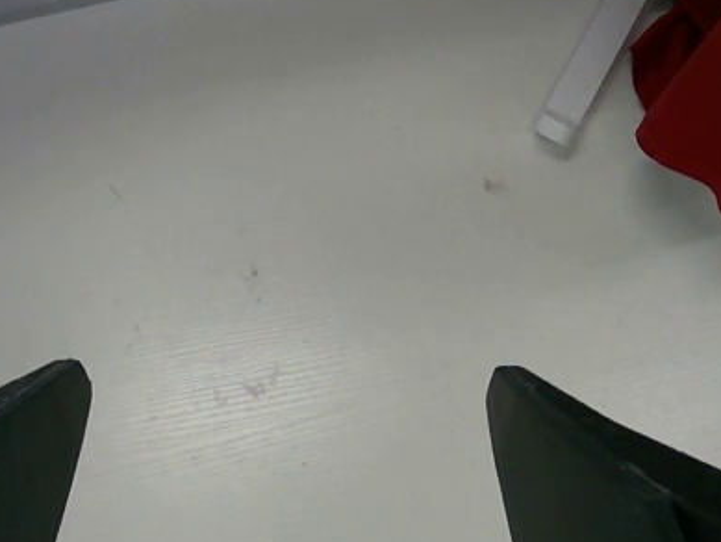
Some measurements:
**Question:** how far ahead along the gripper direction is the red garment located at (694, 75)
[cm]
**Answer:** 28.3 cm

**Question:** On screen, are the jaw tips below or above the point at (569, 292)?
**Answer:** below

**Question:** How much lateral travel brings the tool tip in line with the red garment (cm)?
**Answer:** right: 22.7 cm

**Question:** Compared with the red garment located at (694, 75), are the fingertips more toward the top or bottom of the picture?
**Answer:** bottom

